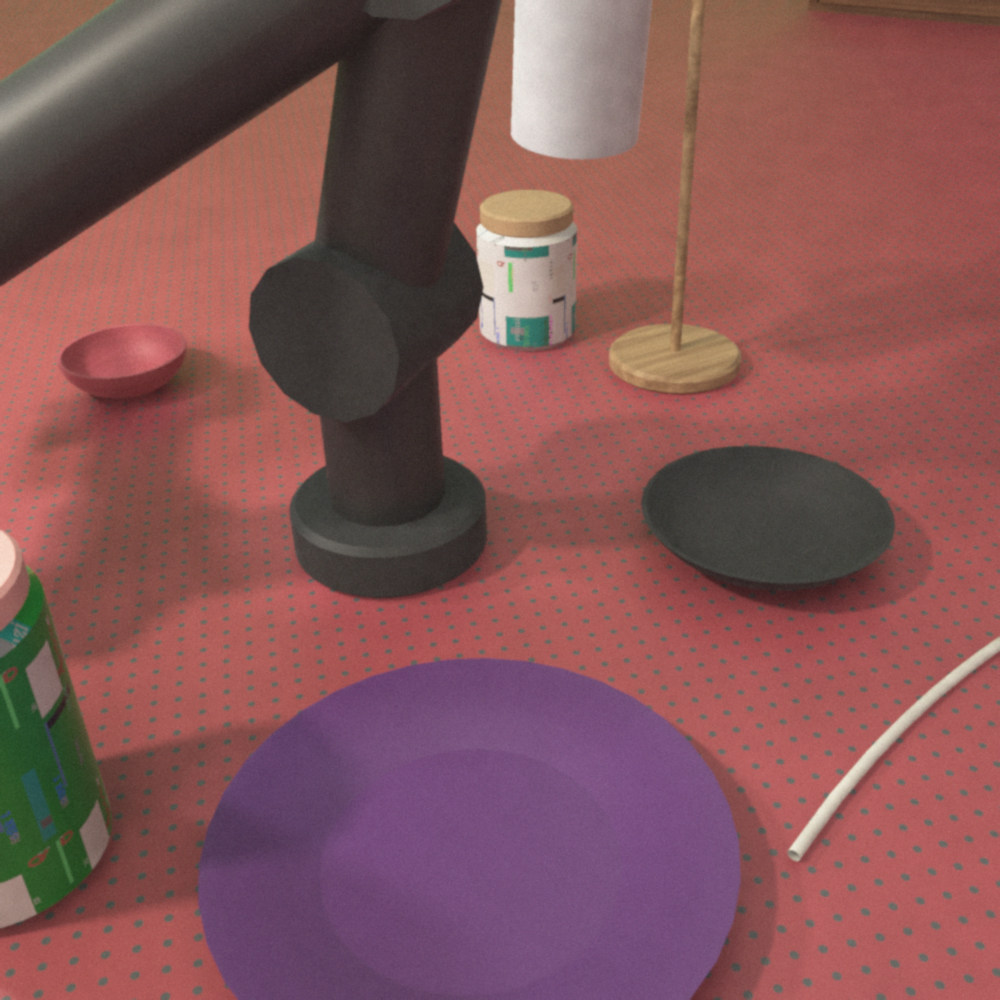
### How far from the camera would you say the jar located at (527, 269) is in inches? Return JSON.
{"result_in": 33.7}

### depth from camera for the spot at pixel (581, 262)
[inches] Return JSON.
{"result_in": 41.6}

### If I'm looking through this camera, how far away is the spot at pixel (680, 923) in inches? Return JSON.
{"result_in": 17.2}

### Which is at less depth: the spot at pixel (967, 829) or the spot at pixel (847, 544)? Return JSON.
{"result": "spot at pixel (967, 829)"}

